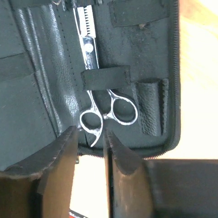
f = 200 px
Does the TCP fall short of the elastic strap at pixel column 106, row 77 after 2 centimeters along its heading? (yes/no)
Yes
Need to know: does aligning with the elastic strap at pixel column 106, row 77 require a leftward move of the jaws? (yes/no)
No
